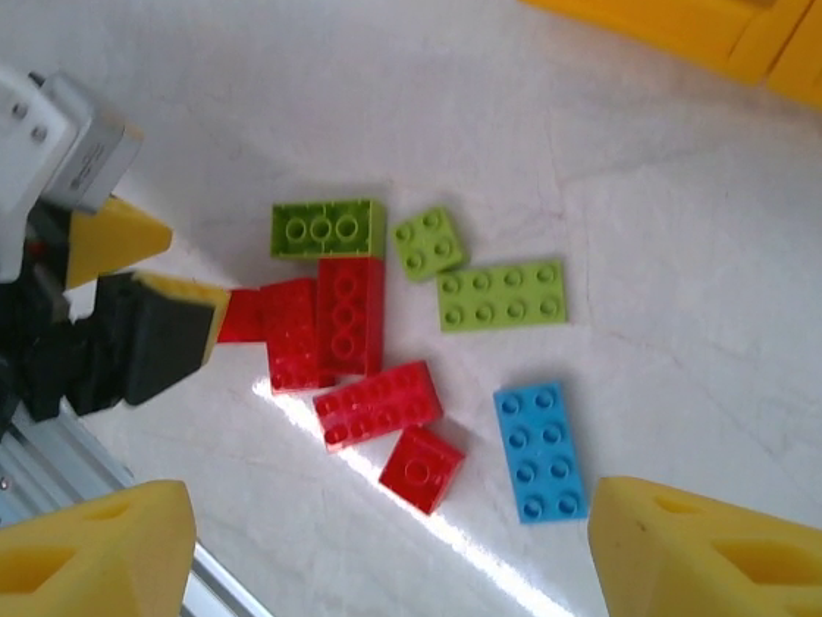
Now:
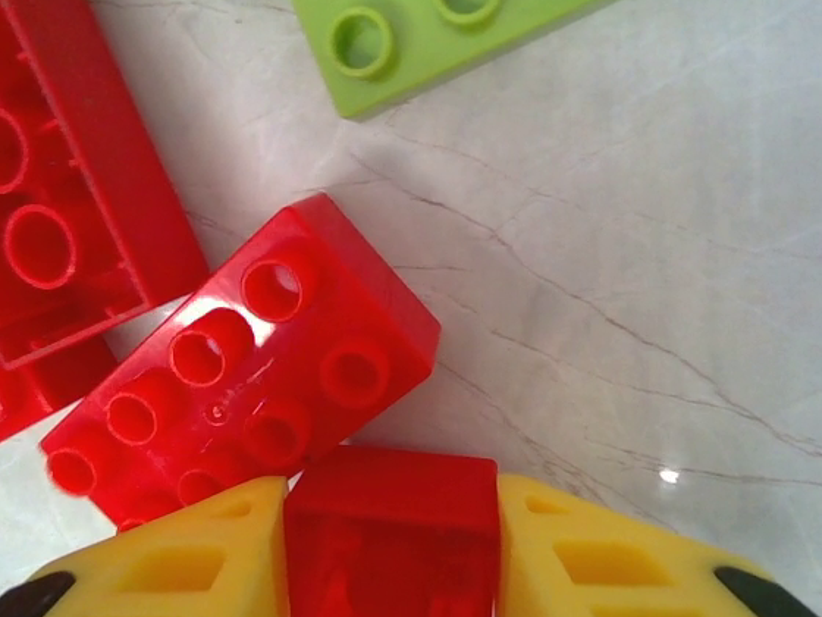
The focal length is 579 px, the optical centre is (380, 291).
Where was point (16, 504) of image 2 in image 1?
[276, 422]
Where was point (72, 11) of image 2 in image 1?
[376, 278]
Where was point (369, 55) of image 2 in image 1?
[454, 319]
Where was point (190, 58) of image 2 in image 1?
[402, 296]
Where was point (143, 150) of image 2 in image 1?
[379, 320]
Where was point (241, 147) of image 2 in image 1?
[408, 327]
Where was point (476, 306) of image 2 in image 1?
[464, 400]
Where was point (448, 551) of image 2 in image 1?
[430, 461]
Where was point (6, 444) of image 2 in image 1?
[283, 397]
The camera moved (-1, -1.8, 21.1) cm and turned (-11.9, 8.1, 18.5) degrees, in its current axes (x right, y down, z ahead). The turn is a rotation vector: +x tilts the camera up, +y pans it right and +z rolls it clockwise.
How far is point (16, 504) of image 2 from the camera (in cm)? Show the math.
In image 1: (276, 422)
Lens distortion: small
Without the rotation = (276, 422) rotated by (11.9, -8.1, -18.5) degrees = (223, 343)
Parallax in x = 223 - 16 = 207 px
Pixels from centre = 223 - 380 = -157 px
Depth = (focal length * move right - pixels from centre * move ahead) / parallax = (579 * (-1) - (-157) * 21.1) / 207 = (-579 - (-3312.7)) / 207 = 2733.7 / 207 = 13.2 cm
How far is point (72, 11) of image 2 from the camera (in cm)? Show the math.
In image 1: (376, 278)
Lens distortion: small
Without the rotation = (376, 278) rotated by (11.9, -8.1, -18.5) degrees = (270, 172)
Parallax in x = 270 - 72 = 198 px
Pixels from centre = 270 - 380 = -110 px
Depth = (focal length * move right - pixels from centre * move ahead) / parallax = (579 * (-1) - (-110) * 21.1) / 198 = (-579 - (-2321)) / 198 = 1742 / 198 = 8.8 cm
